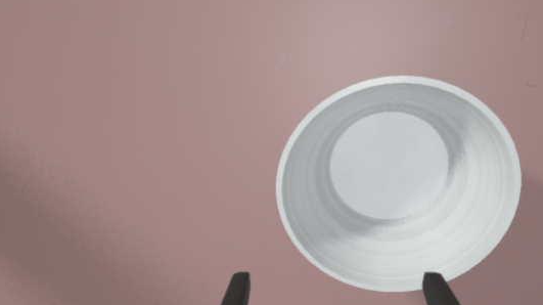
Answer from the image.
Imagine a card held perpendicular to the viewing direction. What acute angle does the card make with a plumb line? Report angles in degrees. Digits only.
66
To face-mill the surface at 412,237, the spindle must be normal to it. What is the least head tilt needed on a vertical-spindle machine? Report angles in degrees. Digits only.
58
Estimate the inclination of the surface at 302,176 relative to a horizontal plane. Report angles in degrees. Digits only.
58
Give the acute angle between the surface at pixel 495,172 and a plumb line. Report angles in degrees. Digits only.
31
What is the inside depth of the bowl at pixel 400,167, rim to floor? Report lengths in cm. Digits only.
3.3
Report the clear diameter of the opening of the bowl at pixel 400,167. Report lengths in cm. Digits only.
10.0
